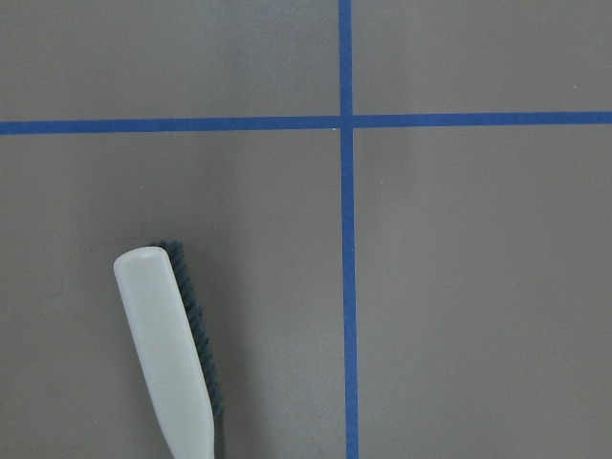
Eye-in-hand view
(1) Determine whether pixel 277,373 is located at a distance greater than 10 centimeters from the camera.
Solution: yes
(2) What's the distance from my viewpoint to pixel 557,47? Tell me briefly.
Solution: Approximately 35.5 centimeters.
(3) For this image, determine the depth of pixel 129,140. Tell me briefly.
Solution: Estimated at 35.0 centimeters.
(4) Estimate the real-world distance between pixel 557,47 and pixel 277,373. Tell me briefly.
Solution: My estimate is 34.6 centimeters.
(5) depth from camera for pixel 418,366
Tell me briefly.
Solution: Depth: 35.8 centimeters.
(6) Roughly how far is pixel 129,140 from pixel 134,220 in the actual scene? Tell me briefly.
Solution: I'd say 6.4 centimeters.
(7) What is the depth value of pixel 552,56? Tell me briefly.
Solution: 35.5 centimeters from the camera.
